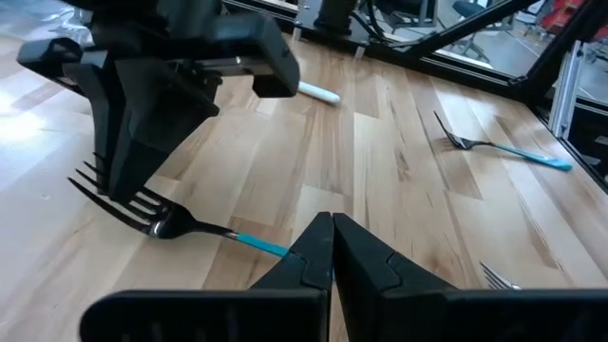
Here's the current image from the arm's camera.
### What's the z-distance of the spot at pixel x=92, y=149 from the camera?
0.224 m

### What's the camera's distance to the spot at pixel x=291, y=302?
0.034 m

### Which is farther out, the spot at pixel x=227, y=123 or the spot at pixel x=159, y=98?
the spot at pixel x=227, y=123

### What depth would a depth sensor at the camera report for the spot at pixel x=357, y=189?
0.263 m

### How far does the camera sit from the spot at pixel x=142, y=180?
0.178 m

